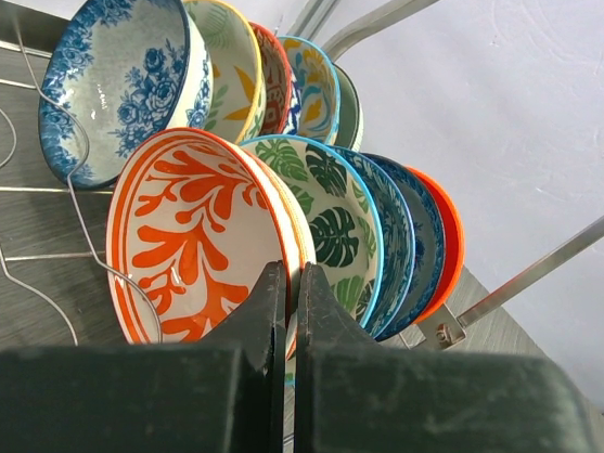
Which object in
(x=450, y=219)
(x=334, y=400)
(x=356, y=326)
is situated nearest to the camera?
(x=334, y=400)

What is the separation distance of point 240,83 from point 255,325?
0.227 metres

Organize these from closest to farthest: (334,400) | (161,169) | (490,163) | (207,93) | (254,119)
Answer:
(334,400) → (161,169) → (207,93) → (254,119) → (490,163)

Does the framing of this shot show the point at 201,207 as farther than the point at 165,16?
No

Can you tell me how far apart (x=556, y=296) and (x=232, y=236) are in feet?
1.887

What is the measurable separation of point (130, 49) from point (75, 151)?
7.2 centimetres

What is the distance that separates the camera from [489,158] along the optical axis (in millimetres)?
599

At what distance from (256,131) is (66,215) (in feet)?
0.428

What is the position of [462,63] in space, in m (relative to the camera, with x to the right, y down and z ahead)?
(0.221, -0.225, 0.585)

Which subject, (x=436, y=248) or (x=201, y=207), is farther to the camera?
(x=436, y=248)

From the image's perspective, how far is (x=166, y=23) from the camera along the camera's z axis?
0.785 feet

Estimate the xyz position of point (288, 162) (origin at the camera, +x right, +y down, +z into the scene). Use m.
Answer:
(-0.007, -0.033, 0.220)

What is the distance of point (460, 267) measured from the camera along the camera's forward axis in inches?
10.28

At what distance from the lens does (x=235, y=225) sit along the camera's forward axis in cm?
18.2

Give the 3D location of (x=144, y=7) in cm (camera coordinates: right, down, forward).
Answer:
(-8.8, -12.3, 23.4)

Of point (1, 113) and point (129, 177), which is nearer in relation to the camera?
point (129, 177)

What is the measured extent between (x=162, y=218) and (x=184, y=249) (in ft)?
0.058

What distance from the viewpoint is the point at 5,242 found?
0.228m

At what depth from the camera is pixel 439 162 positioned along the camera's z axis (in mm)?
633

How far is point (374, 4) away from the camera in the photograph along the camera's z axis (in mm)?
622

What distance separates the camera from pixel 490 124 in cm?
58.7

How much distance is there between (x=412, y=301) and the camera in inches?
9.06

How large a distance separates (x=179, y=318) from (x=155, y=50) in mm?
168
